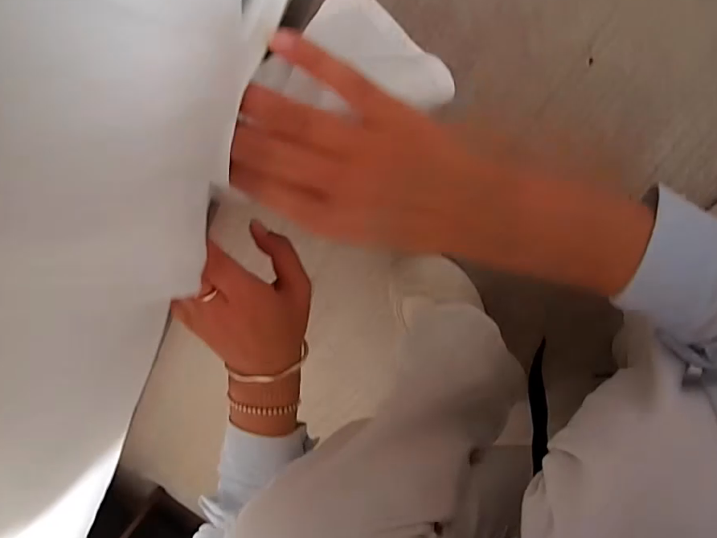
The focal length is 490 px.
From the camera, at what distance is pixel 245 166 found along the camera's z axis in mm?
211

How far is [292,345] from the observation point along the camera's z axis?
347 mm

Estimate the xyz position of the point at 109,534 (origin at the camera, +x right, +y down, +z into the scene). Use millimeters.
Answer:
(-699, 820, 1176)

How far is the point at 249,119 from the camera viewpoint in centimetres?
20.3

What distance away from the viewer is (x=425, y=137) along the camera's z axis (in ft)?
0.71

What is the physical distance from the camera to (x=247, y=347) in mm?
317

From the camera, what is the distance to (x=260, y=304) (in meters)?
0.30

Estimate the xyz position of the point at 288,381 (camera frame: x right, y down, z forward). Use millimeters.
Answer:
(-52, 87, 367)

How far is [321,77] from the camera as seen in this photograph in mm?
195

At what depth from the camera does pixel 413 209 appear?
0.22m

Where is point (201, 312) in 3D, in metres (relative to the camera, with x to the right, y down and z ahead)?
(-0.098, 0.029, 0.300)

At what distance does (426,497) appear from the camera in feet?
1.09
